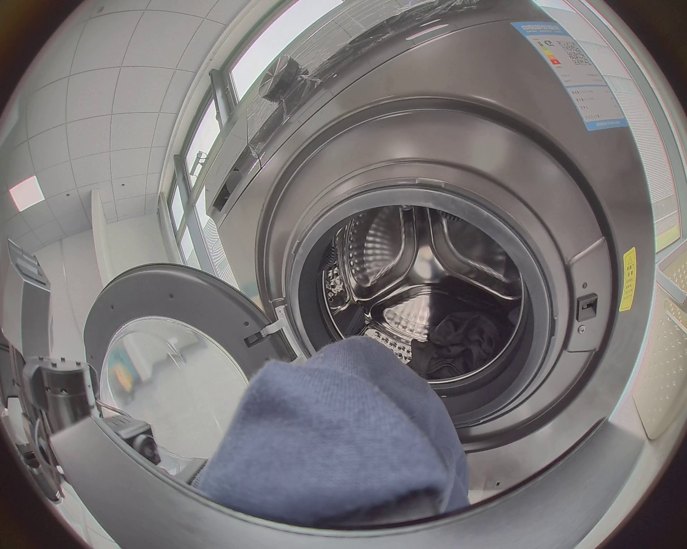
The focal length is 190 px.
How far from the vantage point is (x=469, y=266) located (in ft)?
1.241

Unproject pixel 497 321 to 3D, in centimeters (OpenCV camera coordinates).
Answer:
(25.6, 8.0, 25.2)

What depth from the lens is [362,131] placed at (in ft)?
0.478

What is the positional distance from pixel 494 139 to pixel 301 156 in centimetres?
18.7

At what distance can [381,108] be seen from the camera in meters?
0.127

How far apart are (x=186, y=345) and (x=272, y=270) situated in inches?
7.40

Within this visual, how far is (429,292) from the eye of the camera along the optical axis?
448 mm

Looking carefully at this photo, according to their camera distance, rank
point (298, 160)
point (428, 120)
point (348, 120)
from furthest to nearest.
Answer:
point (298, 160) > point (348, 120) > point (428, 120)

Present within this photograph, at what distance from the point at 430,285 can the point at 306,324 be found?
32.1 centimetres

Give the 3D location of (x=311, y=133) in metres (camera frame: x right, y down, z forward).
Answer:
(-0.035, -0.149, 0.167)

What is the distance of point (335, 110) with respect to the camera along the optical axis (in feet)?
0.477

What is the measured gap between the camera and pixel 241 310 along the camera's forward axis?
10.54 inches

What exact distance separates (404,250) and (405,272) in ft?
0.188

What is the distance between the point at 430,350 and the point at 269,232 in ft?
1.159

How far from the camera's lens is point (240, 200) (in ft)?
0.881

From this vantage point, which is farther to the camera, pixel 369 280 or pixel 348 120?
pixel 369 280

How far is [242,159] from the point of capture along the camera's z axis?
0.748ft

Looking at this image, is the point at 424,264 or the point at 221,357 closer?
the point at 221,357

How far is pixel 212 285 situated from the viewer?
0.258 metres

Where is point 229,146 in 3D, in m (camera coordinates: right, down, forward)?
(-0.196, -0.217, 0.246)

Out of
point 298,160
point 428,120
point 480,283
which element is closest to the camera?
point 428,120

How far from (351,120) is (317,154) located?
0.166 ft
